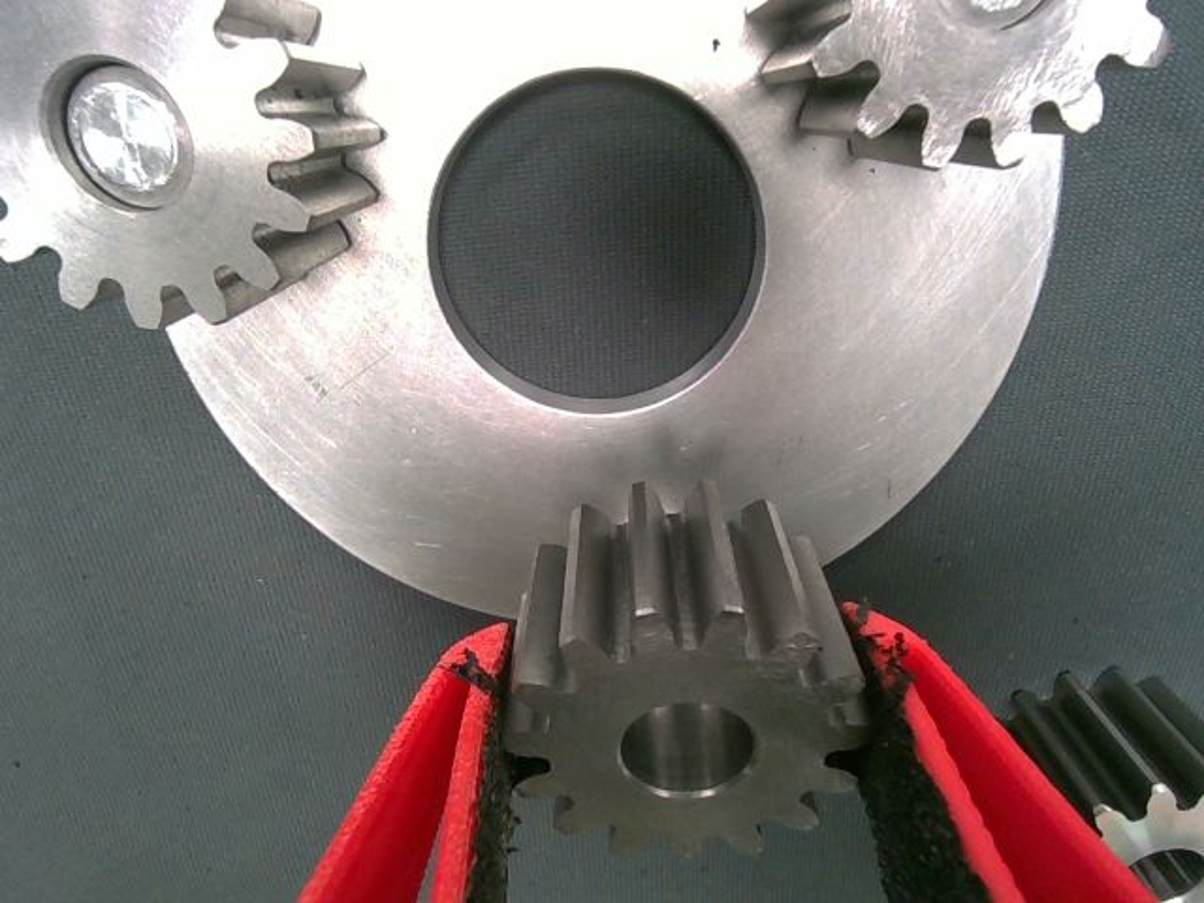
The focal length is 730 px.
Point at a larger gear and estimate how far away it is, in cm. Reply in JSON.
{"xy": [687, 685], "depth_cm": 7.6}
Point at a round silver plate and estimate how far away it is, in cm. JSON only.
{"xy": [868, 352], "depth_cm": 11.4}
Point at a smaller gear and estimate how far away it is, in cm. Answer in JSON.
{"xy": [892, 70], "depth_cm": 7.3}
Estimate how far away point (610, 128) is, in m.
0.11
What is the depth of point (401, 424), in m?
0.12
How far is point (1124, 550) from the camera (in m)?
0.14
